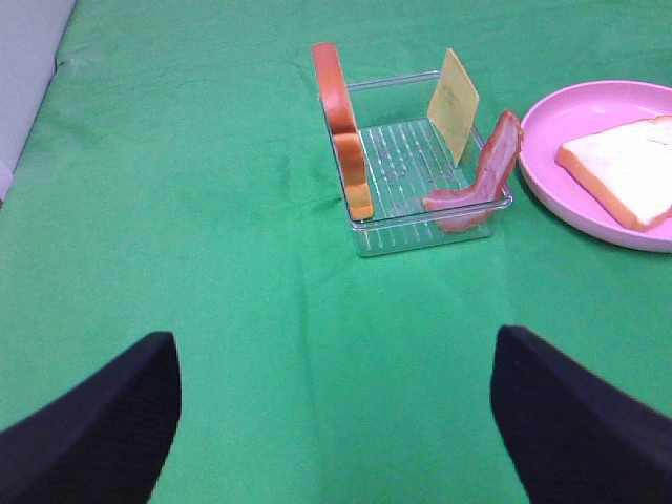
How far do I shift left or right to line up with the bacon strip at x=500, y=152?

14.1 cm to the right

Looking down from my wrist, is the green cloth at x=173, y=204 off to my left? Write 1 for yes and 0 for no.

1

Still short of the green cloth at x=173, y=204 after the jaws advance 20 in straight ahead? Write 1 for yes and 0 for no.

0

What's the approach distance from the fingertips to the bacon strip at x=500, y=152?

31.7 cm

